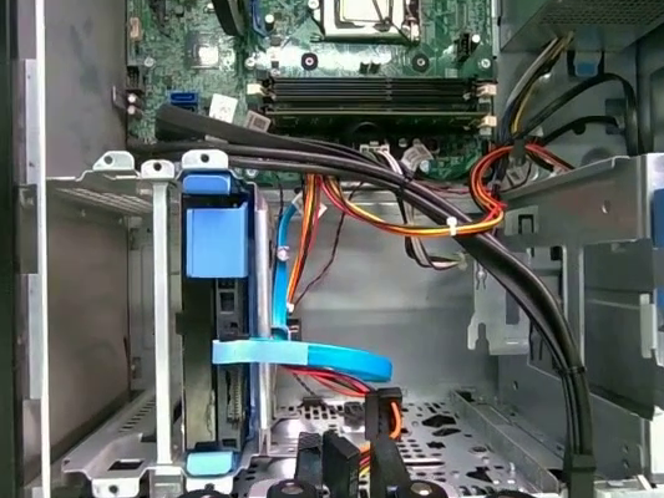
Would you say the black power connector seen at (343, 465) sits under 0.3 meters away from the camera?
yep

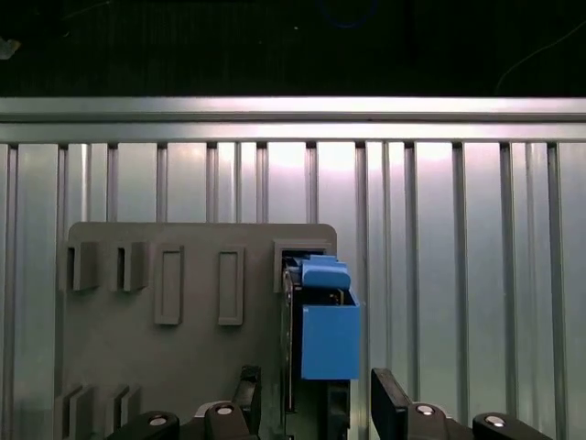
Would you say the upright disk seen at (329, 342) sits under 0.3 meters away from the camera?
yep

